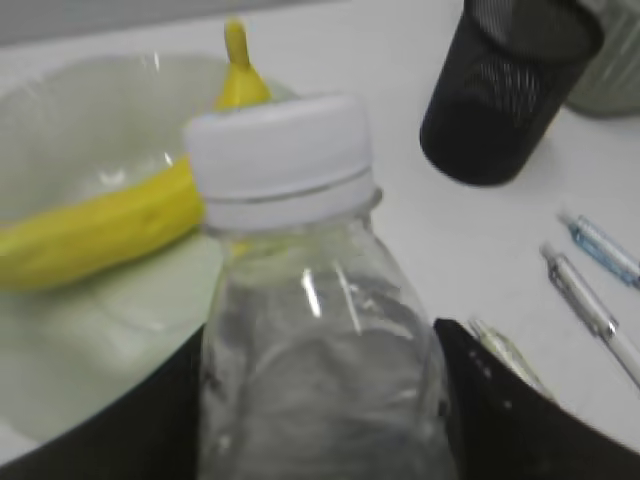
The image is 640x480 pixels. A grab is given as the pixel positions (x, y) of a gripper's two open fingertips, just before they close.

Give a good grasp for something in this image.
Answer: [[544, 313], [611, 283]]

